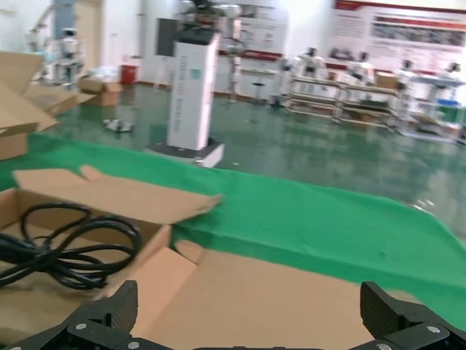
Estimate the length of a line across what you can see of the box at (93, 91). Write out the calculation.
True size ≈ 62.8 cm
Edge pixels: (80, 89), (118, 96)
Size in the image = √((118 − 80)² + (96 − 89)²) = 39 px
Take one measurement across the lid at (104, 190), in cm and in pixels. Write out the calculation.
True size ≈ 30.8 cm
Edge pixels: (17, 171), (203, 213)
Size in the image = √((203 − 17)² + (213 − 171)²) = 191 px
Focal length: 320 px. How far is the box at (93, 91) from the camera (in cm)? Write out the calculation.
Distance from the camera = focal length × true size / size in the image = 320 × 62.8 / 39 = 515.3 cm
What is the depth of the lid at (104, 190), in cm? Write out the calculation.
Distance from the camera = focal length × true size / size in the image = 320 × 30.8 / 191 = 51.6 cm
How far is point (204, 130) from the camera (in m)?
2.656
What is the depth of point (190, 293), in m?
0.347
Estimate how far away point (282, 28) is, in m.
6.253
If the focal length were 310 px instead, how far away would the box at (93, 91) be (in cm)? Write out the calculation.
Distance from the camera = focal length × true size / size in the image = 310 × 62.8 / 39 = 499.2 cm
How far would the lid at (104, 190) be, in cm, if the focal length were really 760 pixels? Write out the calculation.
Distance from the camera = focal length × true size / size in the image = 760 × 30.8 / 191 = 122.6 cm
